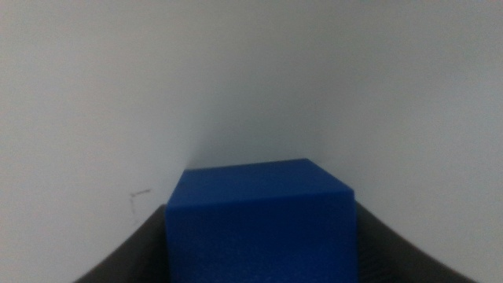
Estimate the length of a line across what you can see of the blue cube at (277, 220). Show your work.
Actual size ≈ 5.2 cm
Edge pixels: (165, 220), (355, 220)
Size in pixels = 355 - 165 = 190 px
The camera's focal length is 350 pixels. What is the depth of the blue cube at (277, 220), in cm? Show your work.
Distance = focal length * actual size / size in pixels = 350 * 5.2 / 190 = 9.6 cm
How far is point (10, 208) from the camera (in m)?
0.128
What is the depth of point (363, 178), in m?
0.139
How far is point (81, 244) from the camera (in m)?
0.131
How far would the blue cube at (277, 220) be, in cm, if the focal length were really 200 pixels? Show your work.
Distance = focal length * actual size / size in pixels = 200 * 5.2 / 190 = 5.5 cm
